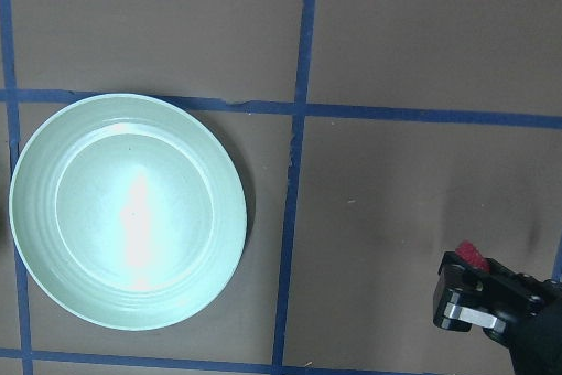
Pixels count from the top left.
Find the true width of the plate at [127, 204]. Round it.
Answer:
I'd put it at 0.20 m.
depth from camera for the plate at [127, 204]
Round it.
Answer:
Depth: 0.45 m.
